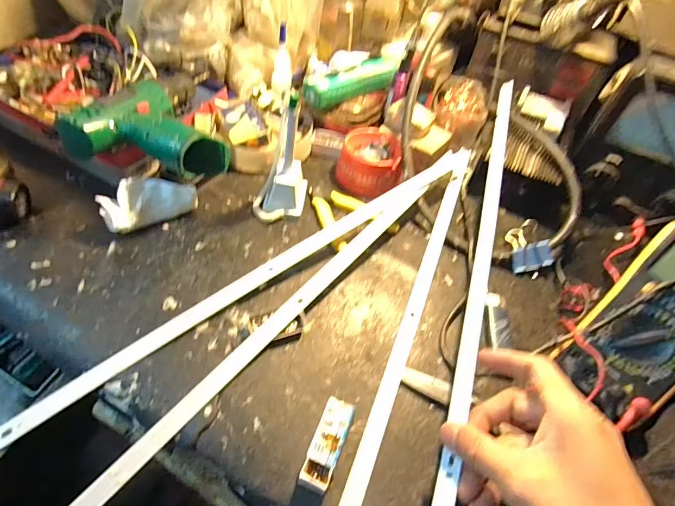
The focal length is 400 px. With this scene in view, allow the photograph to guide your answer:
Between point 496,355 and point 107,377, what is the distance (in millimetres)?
309

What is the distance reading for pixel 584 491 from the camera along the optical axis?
0.212 m

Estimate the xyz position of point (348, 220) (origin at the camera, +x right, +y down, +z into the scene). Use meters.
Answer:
(0.012, -0.036, 0.446)

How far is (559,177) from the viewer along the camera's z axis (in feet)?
1.590

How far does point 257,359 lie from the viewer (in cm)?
34.0

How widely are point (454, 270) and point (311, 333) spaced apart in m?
0.182

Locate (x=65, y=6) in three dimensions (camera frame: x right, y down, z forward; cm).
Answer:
(-40.7, -37.0, 58.8)

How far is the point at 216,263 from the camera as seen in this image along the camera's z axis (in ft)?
1.317

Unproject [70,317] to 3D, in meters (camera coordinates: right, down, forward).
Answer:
(-0.234, 0.057, 0.345)

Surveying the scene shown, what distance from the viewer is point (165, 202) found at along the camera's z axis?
0.420 meters

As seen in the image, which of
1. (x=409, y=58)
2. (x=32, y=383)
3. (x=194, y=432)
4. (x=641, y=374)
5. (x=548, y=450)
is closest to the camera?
(x=548, y=450)

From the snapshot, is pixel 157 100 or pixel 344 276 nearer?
pixel 344 276

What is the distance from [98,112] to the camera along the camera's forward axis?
15.51 inches

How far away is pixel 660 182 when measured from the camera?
1.609 feet

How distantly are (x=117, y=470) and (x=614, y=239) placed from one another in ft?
1.951

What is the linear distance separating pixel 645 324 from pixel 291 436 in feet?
1.000

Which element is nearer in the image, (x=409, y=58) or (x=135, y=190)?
(x=135, y=190)

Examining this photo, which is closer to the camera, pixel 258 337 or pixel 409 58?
pixel 258 337

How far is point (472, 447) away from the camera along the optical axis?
0.257 meters

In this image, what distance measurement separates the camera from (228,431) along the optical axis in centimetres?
30.0

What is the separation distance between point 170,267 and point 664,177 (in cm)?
57.2

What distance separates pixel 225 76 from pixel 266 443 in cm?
49.5

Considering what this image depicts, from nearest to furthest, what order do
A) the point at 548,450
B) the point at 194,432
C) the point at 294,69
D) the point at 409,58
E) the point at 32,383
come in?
the point at 548,450, the point at 194,432, the point at 32,383, the point at 409,58, the point at 294,69
